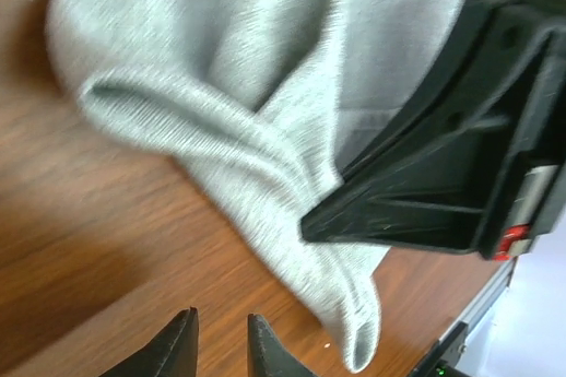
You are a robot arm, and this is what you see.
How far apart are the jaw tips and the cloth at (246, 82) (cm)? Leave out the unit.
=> 9.0
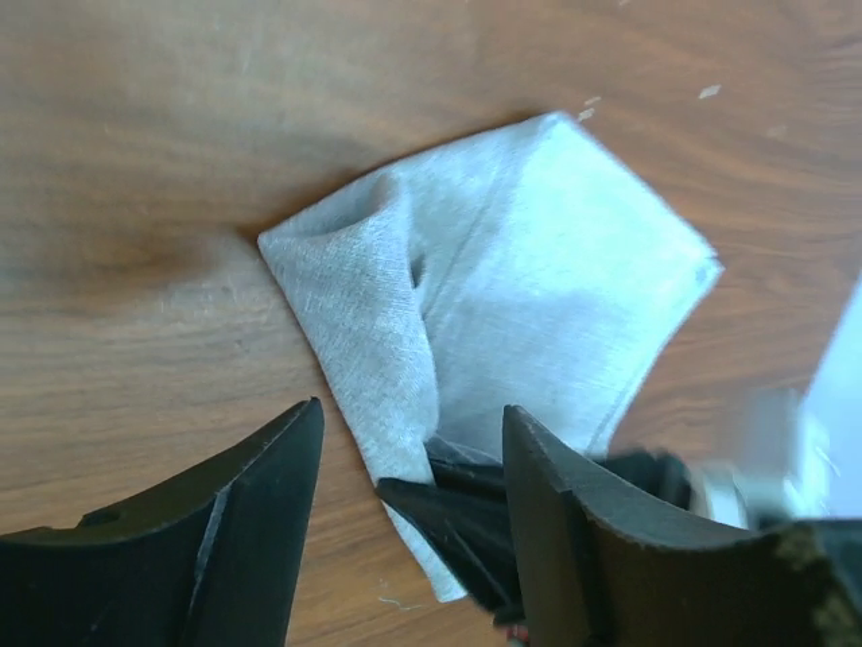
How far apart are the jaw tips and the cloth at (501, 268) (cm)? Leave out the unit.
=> 13.3
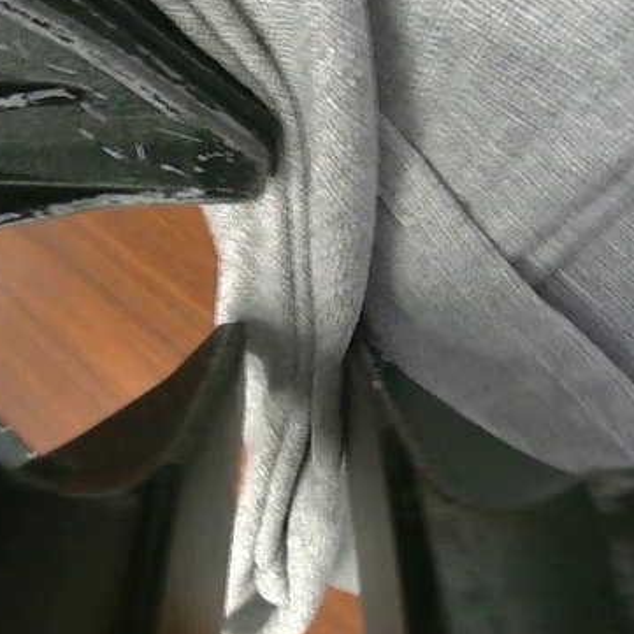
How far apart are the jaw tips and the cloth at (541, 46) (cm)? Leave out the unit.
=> 7.9
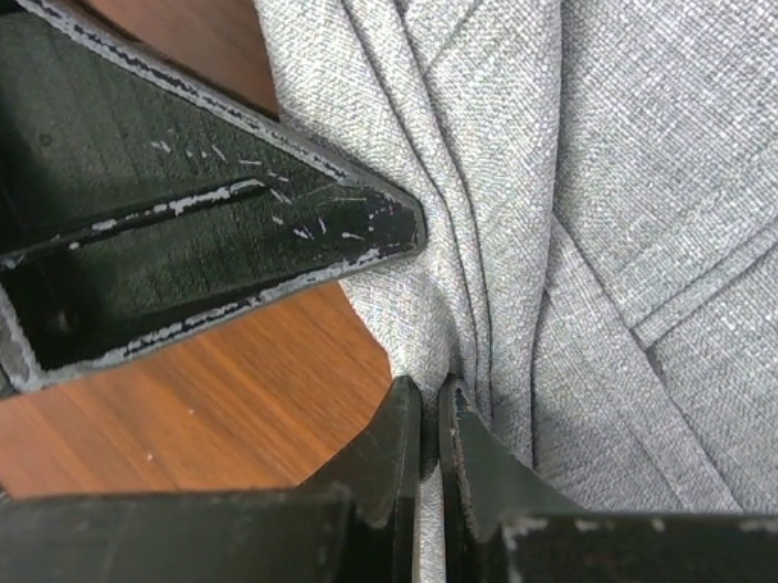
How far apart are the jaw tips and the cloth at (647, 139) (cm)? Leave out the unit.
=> 7.5
